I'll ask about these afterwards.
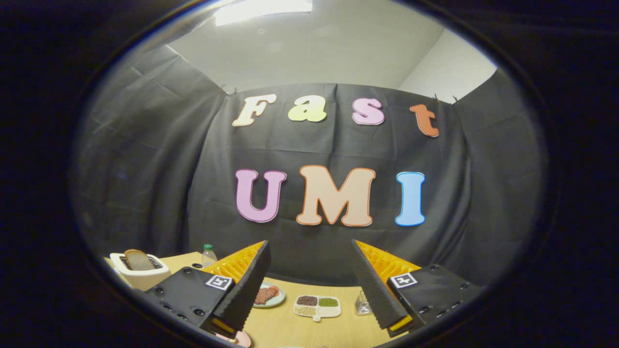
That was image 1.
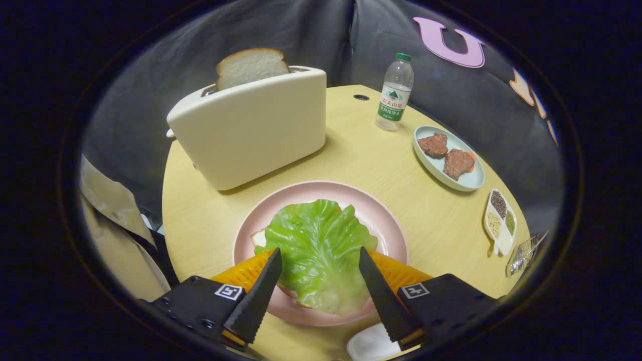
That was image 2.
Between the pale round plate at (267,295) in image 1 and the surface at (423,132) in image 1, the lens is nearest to the pale round plate at (267,295) in image 1.
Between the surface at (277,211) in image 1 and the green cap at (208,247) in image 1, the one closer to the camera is the green cap at (208,247) in image 1.
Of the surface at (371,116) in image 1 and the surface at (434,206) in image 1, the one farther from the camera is the surface at (371,116) in image 1.
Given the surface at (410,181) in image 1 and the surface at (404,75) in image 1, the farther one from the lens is the surface at (404,75) in image 1.
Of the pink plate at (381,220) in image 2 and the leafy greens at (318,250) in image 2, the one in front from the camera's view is the leafy greens.
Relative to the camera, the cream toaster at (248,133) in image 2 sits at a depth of 6.7 inches.
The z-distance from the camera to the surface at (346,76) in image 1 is 64.8 inches.
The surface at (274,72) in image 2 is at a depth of 5.9 inches.
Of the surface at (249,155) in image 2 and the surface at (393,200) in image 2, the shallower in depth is the surface at (249,155) in image 2.
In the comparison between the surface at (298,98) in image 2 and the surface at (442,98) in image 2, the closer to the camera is the surface at (298,98) in image 2.
